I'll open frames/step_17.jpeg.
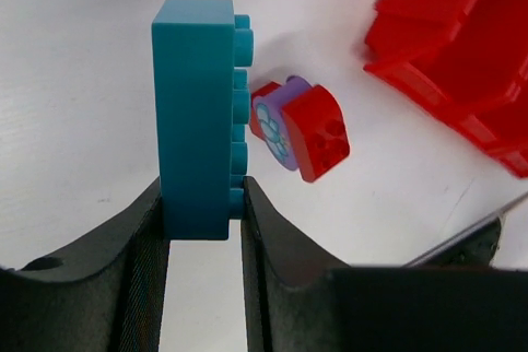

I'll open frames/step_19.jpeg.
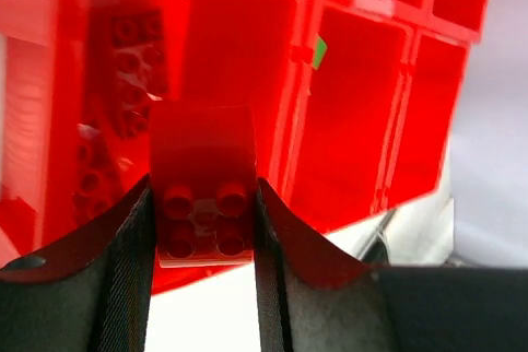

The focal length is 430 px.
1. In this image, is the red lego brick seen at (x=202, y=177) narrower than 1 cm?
No.
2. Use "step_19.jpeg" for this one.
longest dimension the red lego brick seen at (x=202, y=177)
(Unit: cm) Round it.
Probably 5 cm.
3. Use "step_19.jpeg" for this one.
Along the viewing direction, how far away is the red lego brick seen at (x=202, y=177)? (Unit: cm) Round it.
Estimated at 13 cm.
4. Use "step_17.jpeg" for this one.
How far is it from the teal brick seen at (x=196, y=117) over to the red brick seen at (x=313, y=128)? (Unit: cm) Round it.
I get 17 cm.
